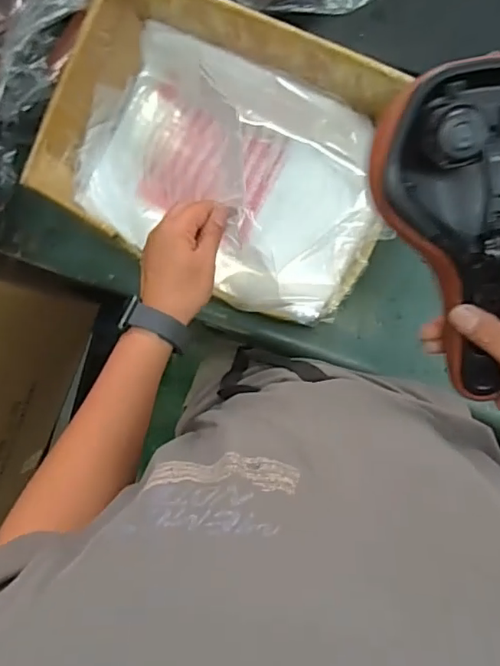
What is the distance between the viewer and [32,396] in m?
1.012

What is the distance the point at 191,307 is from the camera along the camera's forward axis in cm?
50.5

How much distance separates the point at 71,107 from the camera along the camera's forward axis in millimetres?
682

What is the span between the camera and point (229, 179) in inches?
31.01

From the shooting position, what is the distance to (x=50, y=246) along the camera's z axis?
0.923 m

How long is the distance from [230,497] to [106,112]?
66.4cm

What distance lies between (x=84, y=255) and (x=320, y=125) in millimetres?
461

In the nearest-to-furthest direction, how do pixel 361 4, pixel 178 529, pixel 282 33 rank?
1. pixel 178 529
2. pixel 282 33
3. pixel 361 4

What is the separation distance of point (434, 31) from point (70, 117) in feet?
1.785

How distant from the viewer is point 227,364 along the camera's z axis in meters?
0.779

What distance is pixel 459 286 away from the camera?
1.366 ft

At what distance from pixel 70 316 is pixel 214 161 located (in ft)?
1.596

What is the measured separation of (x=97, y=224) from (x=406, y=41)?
1.807 feet

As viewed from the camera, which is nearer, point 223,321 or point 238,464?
point 238,464

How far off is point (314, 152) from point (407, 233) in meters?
0.400

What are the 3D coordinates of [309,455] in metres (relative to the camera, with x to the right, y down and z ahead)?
(0.035, 0.072, 0.319)

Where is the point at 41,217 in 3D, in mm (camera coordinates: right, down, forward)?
(-354, -197, 906)

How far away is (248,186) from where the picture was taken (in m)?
0.778

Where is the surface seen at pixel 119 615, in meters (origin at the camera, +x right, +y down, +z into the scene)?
(-0.052, 0.113, 0.214)

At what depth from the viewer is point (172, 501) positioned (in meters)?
0.271

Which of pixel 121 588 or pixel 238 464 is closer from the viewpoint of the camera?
pixel 121 588

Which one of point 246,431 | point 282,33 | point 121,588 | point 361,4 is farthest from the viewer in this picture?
point 361,4

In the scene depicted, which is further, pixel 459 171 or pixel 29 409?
pixel 29 409
